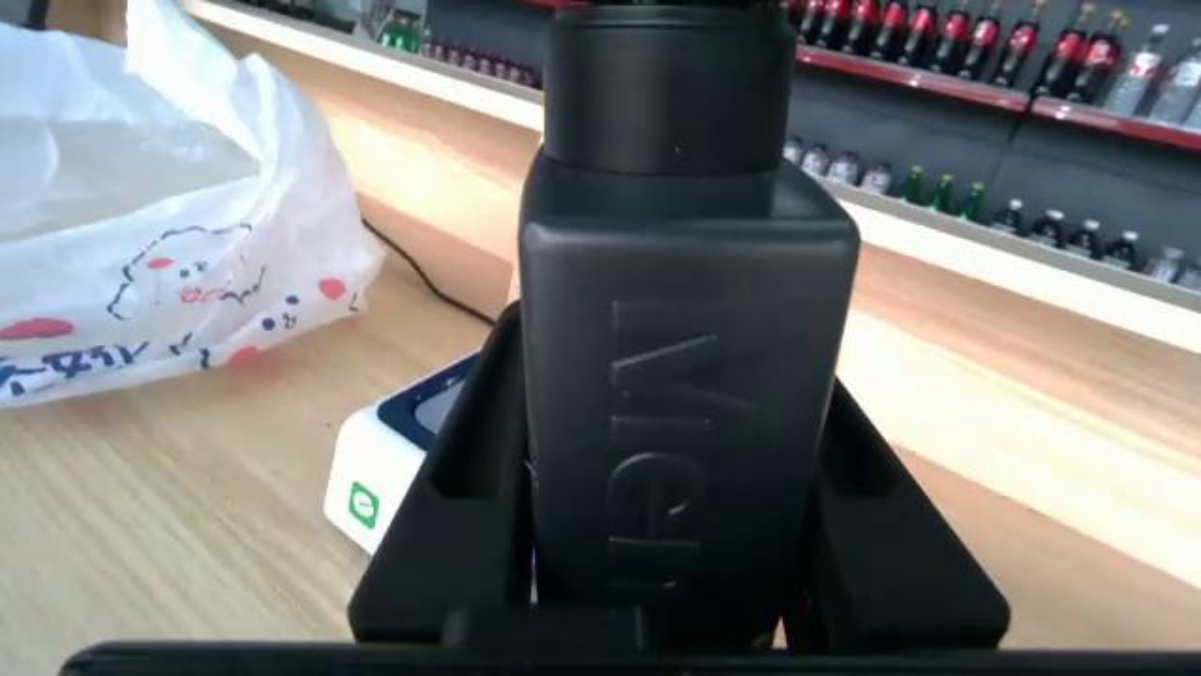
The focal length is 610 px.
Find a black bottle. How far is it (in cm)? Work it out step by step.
Position in the image: (689, 246)
Endpoints: (522, 327), (841, 327)
Size in pixels = 841 - 522 = 319 px
Actual size ≈ 3.5 cm
Distance = focal length × actual size / size in pixels = 610 × 3.5 / 319 = 6.7 cm
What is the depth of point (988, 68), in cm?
159.5
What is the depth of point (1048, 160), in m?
1.592
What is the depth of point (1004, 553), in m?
0.391
